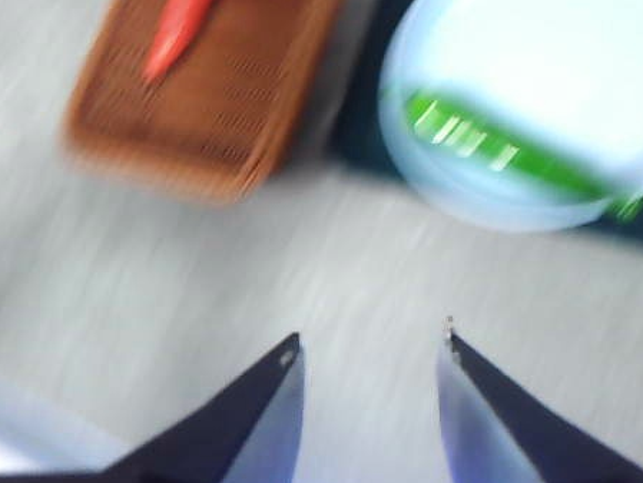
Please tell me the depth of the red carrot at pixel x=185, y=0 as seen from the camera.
The red carrot at pixel x=185, y=0 sits about 50.0 centimeters away.
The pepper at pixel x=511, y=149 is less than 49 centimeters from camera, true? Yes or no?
Yes
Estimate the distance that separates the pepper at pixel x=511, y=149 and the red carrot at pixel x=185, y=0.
It's about 28.3 centimeters.
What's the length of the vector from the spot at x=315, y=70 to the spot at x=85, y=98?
approx 17.5 centimeters
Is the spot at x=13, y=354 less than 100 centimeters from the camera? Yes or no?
Yes
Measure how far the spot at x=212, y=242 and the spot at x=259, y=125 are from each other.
The distance is about 9.4 centimeters.
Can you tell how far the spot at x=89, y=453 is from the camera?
It's about 49.5 centimeters away.
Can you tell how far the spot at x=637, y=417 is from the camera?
About 33.1 centimeters from the camera.
